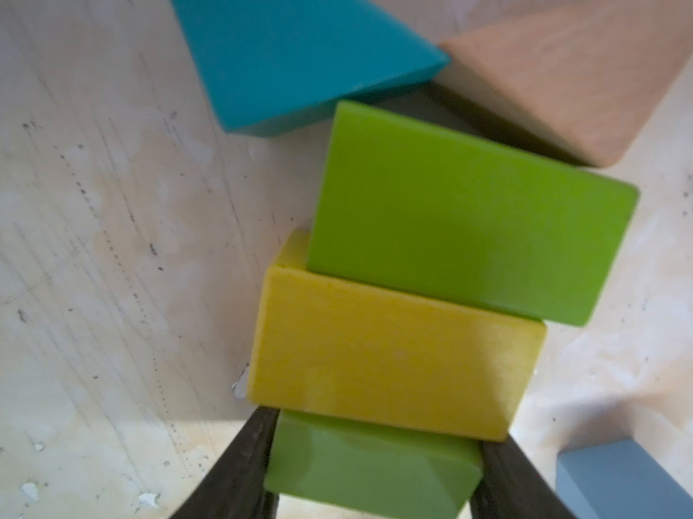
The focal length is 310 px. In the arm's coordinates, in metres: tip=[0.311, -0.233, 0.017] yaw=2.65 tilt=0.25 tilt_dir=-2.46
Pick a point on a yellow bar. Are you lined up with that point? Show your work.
Yellow bar: at (394, 354)
Spot straight below the gripper: (367, 417)
Offset right in the picture ≈ 0.003 m
Offset up in the picture ≈ 0.037 m
Picture right, in the arm's axes = (cos(yaw), sin(yaw)) = (cos(2.65), sin(2.65)) = (-0.882, 0.472)
Picture up, in the arm's axes = (-sin(yaw), cos(yaw)) = (-0.472, -0.882)
Move = offset right × picture right + offset up × picture up = 0.003 × (-0.882, 0.472) + 0.037 × (-0.472, -0.882) = (-0.020, -0.031) m
Target = tip + move = (0.311, -0.233) + (-0.020, -0.031) = (0.291, -0.264) m
Length of the move = √((-0.020)² + (-0.031)²) = 0.037 m
Lined up (within 0.02 m)? 0.037 ≥ 0.02, so no
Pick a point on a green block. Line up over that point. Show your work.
Green block: at (370, 467)
Spot straight below the gripper: (367, 417)
Offset right in the picture ≈ -0.002 m
Offset up in the picture ≈ 0.008 m (measured parallel to the ground, though from here the point appears below the landing spot)
Picture right, in the arm's axes = (cos(yaw), sin(yaw)) = (cos(2.65), sin(2.65)) = (-0.882, 0.472)
Picture up, in the arm's axes = (-sin(yaw), cos(yaw)) = (-0.472, -0.882)
Move = offset right × picture right + offset up × picture up = -0.002 × (-0.882, 0.472) + 0.008 × (-0.472, -0.882) = (-0.002, -0.008) m
Target = tip + move = (0.311, -0.233) + (-0.002, -0.008) = (0.309, -0.241) m
Length of the move = √((-0.002)² + (-0.008)²) = 0.008 m
Lined up before the move (within 0.02 m)? 0.008 < 0.02, so yes
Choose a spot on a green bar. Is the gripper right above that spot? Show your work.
Green bar: at (465, 219)
Spot straight below the gripper: (367, 417)
Offset right in the picture ≈ 0.015 m
Offset up in the picture ≈ 0.061 m
Picture right, in the arm's axes = (cos(yaw), sin(yaw)) = (cos(2.65), sin(2.65)) = (-0.882, 0.472)
Picture up, in the arm's axes = (-sin(yaw), cos(yaw)) = (-0.472, -0.882)
Move = offset right × picture right + offset up × picture up = 0.015 × (-0.882, 0.472) + 0.061 × (-0.472, -0.882) = (-0.042, -0.047) m
Target = tip + move = (0.311, -0.233) + (-0.042, -0.047) = (0.269, -0.280) m
Length of the move = √((-0.042)² + (-0.047)²) = 0.063 m
Lined up (within 0.02 m)? 0.063 ≥ 0.02, so no
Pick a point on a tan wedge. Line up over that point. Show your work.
Tan wedge: at (595, 68)
Spot straight below the gripper: (367, 417)
Offset right in the picture ≈ 0.039 m
Offset up in the picture ≈ 0.087 m
Picture right, in the arm's axes = (cos(yaw), sin(yaw)) = (cos(2.65), sin(2.65)) = (-0.882, 0.472)
Picture up, in the arm's axes = (-sin(yaw), cos(yaw)) = (-0.472, -0.882)
Move = offset right × picture right + offset up × picture up = 0.039 × (-0.882, 0.472) + 0.087 × (-0.472, -0.882) = (-0.075, -0.058) m
Target = tip + move = (0.311, -0.233) + (-0.075, -0.058) = (0.236, -0.291) m
Length of the move = √((-0.075)² + (-0.058)²) = 0.095 m
Lined up before the move (within 0.02 m)? 0.095 ≥ 0.02, so no
